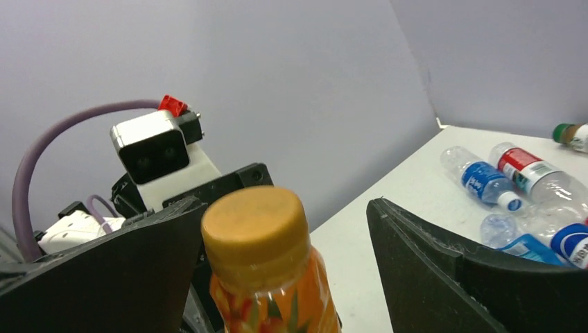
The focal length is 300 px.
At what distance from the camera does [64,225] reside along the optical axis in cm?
42.2

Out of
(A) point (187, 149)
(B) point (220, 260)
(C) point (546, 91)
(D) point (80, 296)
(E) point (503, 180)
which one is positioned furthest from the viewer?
(C) point (546, 91)

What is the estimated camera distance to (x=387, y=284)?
4.79 inches

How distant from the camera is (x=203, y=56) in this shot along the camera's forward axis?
659 mm

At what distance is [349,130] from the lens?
2.711 ft

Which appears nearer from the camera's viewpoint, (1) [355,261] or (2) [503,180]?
(2) [503,180]

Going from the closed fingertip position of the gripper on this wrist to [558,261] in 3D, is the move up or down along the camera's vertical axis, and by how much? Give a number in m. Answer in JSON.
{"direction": "down", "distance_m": 0.111}

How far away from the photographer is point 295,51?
0.73m

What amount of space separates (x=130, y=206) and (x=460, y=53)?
0.77m

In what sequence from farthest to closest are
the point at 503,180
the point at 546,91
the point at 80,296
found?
the point at 546,91
the point at 503,180
the point at 80,296

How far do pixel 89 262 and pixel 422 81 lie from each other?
0.95 meters

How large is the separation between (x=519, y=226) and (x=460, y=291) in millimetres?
521

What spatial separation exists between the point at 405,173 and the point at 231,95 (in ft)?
1.62

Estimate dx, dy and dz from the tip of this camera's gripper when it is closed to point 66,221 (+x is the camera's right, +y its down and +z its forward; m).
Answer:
(-0.322, 0.062, 0.278)

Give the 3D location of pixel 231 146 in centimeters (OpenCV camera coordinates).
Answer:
(-14.4, -4.8, 72.5)

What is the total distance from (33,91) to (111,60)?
151mm

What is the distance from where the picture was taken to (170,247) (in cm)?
10.7

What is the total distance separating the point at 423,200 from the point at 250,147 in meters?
0.42

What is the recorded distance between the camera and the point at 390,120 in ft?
2.83

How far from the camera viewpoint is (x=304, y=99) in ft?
2.50

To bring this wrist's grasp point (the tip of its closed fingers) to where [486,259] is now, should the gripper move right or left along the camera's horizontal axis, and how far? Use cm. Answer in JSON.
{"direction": "right", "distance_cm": 5.0}

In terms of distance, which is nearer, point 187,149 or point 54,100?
point 187,149

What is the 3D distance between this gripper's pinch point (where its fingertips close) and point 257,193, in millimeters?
34

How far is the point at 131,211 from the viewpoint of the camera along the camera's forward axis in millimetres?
283

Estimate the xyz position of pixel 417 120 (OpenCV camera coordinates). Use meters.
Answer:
(0.377, -0.137, 0.898)

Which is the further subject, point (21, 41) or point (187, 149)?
point (21, 41)

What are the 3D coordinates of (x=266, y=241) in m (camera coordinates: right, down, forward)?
(-0.008, 0.023, 0.094)
